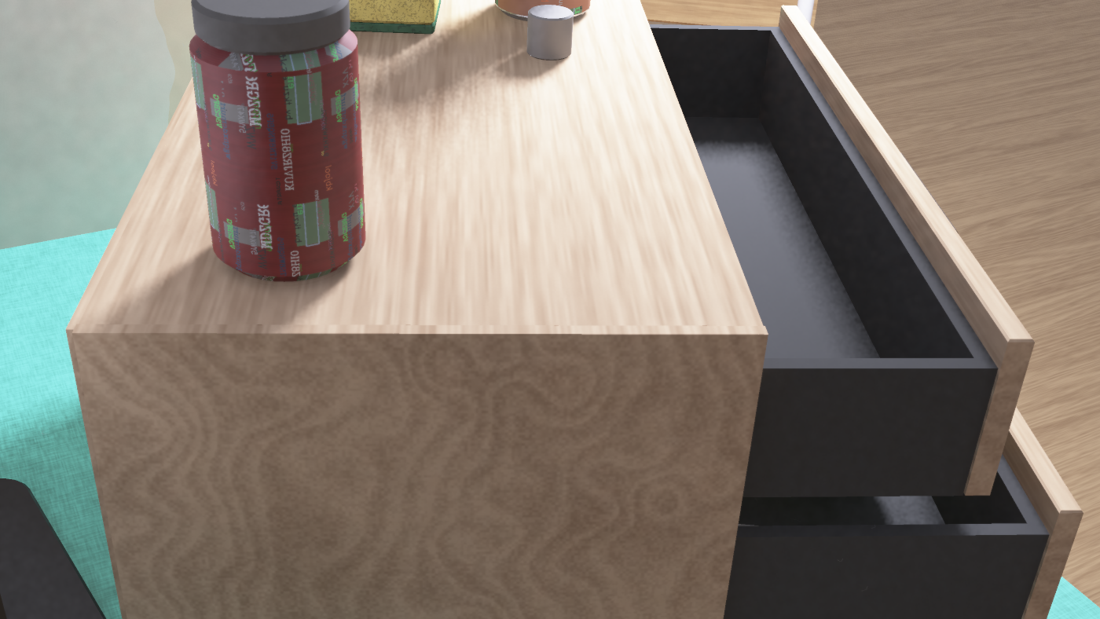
distance from camera to the jar at 280,134 (inches)? A rough figure will do. Tell me briefly.
I'd estimate 19 inches.

Could you estimate how far the cylinder at 549,32 is from the camera (inches)? A rough figure will do. Tell me briefly.
I'd estimate 30 inches.

Find the distance between the point at 504,617 and the camera. Use inches. A rough figure will do. Tell me briefly.
I'd estimate 23 inches.

Determine the distance from the jar at 280,134 to the cylinder at 549,32. Use inches. A rough figure will do. Tell me briefly.
It's about 12 inches.

I'm wondering how far the point at 467,170 is from the point at 821,220. Use inches. A rough figure will do. Tell me briefly.
Around 10 inches, point to point.

Which of the two, the point at 467,170 or the point at 1095,294, is further from the camera? Tell me briefly.
The point at 1095,294 lies farther out.

